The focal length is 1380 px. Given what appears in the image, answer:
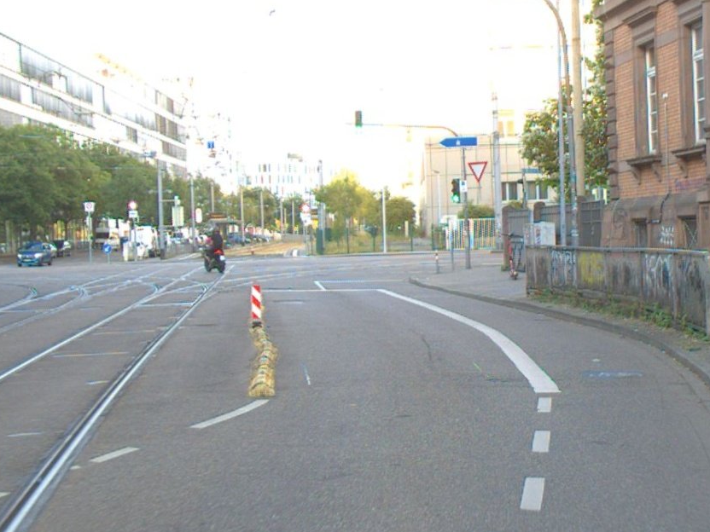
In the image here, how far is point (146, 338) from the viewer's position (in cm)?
2224

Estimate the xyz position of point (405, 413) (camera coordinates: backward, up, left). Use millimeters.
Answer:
(-11937, -1220, -442)

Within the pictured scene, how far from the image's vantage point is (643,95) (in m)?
30.1

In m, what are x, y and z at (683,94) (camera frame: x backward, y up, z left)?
(-27.09, 3.28, -6.56)

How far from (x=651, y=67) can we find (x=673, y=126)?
2657 millimetres

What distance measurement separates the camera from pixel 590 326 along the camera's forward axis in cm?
2226

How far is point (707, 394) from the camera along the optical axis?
1292cm

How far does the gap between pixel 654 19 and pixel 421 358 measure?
14004 millimetres

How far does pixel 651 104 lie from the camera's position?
2999 cm

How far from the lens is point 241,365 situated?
55.3 feet

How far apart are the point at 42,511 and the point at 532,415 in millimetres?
4959

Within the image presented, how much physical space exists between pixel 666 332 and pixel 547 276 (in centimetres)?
875

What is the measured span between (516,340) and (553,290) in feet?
25.2

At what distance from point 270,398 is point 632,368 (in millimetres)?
4452

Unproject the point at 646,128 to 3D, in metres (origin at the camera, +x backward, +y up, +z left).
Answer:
(-30.00, 2.89, -6.42)

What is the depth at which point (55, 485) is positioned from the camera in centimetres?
886

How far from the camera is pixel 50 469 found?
31.3 ft

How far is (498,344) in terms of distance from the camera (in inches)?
742
